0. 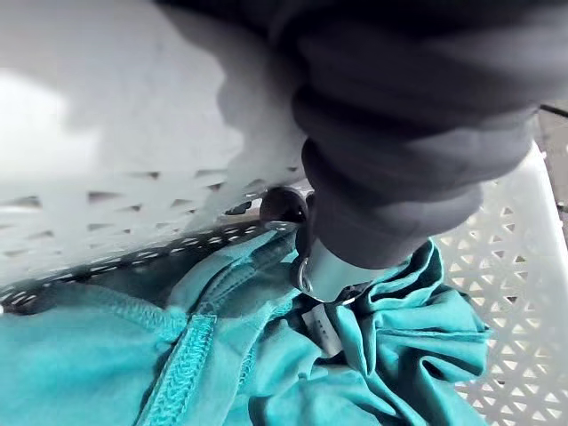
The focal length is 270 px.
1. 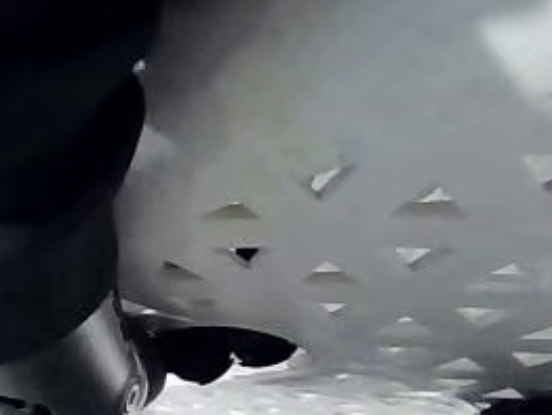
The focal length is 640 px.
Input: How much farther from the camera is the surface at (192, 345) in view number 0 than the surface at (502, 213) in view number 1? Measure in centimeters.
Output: 3.3
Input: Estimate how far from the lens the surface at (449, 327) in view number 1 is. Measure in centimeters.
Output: 9.9
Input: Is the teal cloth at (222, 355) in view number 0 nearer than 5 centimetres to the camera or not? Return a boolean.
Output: false
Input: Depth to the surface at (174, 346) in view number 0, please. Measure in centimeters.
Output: 11.3
